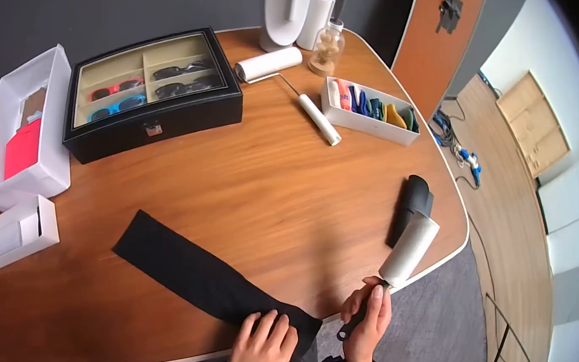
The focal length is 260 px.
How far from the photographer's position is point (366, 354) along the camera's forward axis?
311 millimetres

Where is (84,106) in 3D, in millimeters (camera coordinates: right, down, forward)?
(-426, -185, 421)

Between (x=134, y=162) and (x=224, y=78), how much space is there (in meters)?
0.23

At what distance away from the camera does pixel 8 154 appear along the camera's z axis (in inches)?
12.77

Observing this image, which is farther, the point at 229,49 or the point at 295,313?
the point at 229,49

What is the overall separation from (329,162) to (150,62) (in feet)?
1.47

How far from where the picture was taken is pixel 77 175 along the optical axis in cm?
38.3

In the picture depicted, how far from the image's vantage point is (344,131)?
21.98 inches

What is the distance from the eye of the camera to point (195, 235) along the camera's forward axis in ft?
1.28

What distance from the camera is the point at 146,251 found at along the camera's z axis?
35.8 cm

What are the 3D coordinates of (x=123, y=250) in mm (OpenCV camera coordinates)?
(-266, 110, 348)

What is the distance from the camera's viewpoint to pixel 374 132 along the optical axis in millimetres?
544

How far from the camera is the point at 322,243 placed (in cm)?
44.3

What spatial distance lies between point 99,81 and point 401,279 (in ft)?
2.36

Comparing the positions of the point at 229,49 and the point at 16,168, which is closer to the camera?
the point at 16,168

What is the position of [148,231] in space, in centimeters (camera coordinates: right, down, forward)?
(-22.9, 8.1, 37.5)

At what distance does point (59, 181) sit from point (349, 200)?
0.55m

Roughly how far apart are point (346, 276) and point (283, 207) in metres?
0.17

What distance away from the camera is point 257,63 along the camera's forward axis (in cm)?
55.3

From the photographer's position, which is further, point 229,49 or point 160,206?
point 229,49

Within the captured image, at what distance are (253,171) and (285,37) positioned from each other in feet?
1.12
